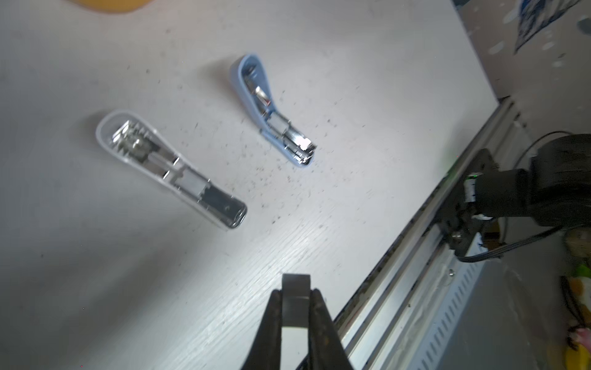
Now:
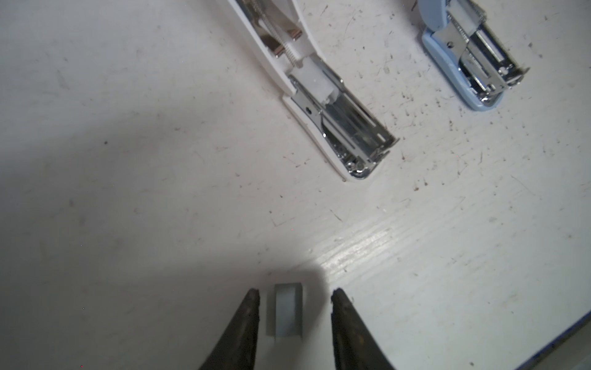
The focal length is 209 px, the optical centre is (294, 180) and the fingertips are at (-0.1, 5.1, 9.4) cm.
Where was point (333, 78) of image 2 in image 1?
[204, 178]
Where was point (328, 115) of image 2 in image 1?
[205, 199]
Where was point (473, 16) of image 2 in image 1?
[284, 122]
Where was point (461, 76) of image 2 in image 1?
[288, 151]
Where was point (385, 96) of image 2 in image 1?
[246, 172]
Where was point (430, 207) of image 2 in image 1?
[283, 230]
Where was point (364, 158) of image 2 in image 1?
[232, 218]
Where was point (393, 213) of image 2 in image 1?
[261, 240]
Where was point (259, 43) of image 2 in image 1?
[150, 174]
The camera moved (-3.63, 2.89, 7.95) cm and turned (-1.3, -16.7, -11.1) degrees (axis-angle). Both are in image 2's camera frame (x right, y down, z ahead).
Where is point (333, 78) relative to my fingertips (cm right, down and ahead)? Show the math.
In image 1: (204, 178)
Lens distortion: small
With the camera's turn undone = (204, 178) rotated by (1.3, 16.7, 11.1) degrees = (272, 163)
Parallax in y = 163 - 78 = 85 px
Pixels from centre = 163 - 180 = -17 px
Depth = (focal length * move down - pixels from centre * move ahead) / parallax = (209 * 2.89 - (-17) * 7.95) / 85 = (604.01 - (-135.15)) / 85 = 739.16 / 85 = 8.7 cm
Right of the camera ≈ 1.7 cm
Down from the camera ≈ -4.0 cm
From the fingertips = (right, down, depth) - fingertips = (1.7, -4.0, 8.7) - (-0.1, 5.1, 9.4) = (1.8, -9.1, -0.7) cm
Between the fingers? no
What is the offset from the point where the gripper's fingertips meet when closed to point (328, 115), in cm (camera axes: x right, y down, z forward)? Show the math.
In image 1: (205, 199)
Lens distortion: small, but non-square pixels can throw off triangulation
Depth by eye ≈ 9.1 cm
Right of the camera ≈ 1.5 cm
Down from the camera ≈ -2.6 cm
From the fingertips = (right, down, depth) - fingertips = (1.5, -2.6, 9.1) - (-0.1, 5.1, 9.4) = (1.6, -7.7, -0.3) cm
Between the fingers? no
